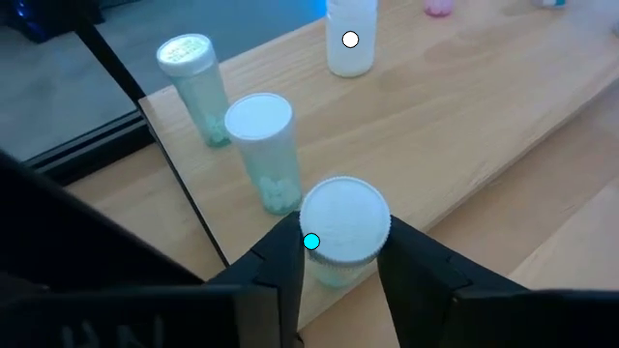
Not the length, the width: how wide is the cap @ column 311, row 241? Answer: 2.6 centimeters
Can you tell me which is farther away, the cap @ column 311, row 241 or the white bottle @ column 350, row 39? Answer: the white bottle
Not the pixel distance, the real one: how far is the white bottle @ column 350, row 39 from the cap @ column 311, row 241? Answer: 16.3 centimeters
